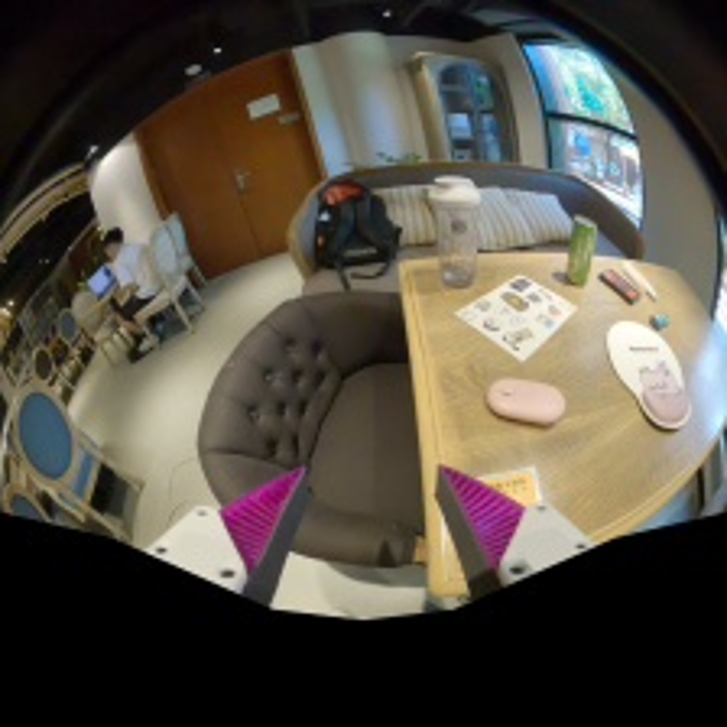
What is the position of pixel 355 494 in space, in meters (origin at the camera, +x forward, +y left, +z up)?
(0.548, 0.018, -0.275)

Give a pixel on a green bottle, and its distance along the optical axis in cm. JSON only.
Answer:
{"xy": [582, 251], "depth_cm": 41.4}

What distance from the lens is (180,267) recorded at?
206.7 cm

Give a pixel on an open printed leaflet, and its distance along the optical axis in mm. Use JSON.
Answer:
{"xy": [514, 313], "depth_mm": 446}

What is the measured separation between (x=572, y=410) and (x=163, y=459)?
1.766 meters

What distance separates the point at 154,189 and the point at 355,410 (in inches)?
133.88

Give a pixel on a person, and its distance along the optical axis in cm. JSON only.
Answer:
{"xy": [134, 267], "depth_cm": 166.9}

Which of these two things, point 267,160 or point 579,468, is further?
point 267,160

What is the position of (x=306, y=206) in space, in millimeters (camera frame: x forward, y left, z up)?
(1196, 275, 752)

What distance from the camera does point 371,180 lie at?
4.300 ft

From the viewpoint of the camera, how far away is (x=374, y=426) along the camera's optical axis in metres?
0.657

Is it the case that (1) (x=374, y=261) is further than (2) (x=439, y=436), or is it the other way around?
(1) (x=374, y=261)

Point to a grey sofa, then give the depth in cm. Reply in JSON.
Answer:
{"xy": [397, 176], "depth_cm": 128.5}

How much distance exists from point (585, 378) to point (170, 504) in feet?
5.361

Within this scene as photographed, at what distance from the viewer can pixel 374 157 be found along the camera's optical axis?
7.365 feet

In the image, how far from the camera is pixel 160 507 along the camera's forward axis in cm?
101.8

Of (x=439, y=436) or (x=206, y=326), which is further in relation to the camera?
(x=206, y=326)

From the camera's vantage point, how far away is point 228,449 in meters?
0.441

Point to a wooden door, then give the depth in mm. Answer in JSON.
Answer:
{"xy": [228, 163], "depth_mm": 2150}

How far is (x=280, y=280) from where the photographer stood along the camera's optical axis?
2380 millimetres

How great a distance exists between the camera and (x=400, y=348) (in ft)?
2.473

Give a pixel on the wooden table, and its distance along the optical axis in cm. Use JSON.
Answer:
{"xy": [455, 374], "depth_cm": 38.5}

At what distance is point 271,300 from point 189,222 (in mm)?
1686
